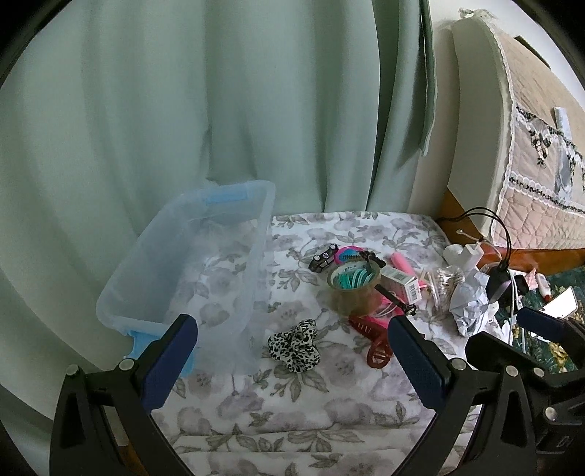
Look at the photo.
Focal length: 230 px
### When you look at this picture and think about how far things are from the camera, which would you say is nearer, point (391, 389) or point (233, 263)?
point (391, 389)

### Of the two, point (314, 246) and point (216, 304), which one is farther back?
point (314, 246)

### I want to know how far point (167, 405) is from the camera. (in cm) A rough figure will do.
24

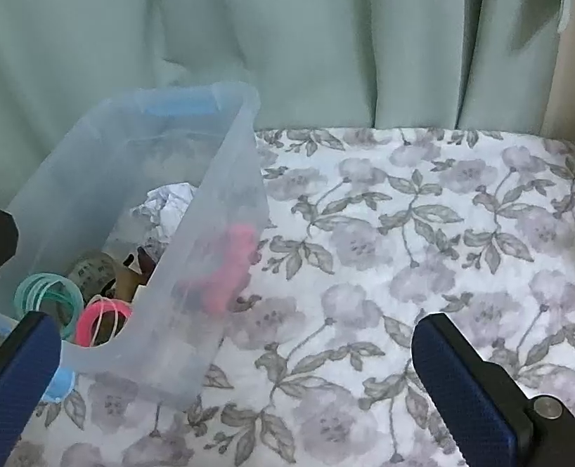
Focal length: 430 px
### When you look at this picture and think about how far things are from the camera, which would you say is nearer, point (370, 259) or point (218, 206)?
point (218, 206)

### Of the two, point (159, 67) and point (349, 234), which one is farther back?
point (159, 67)

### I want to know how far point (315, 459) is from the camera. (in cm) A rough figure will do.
32

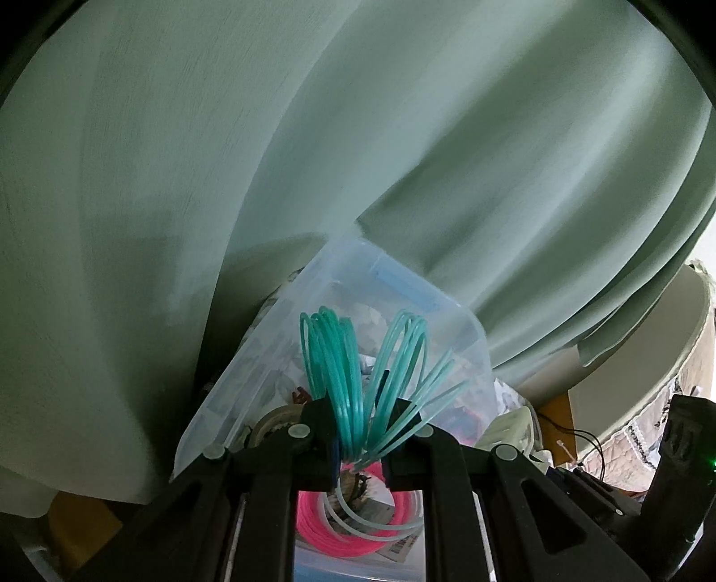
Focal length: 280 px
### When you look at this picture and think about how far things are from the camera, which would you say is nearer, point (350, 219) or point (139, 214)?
point (139, 214)

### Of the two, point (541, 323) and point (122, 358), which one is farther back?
point (541, 323)

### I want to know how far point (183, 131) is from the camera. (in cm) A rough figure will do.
10

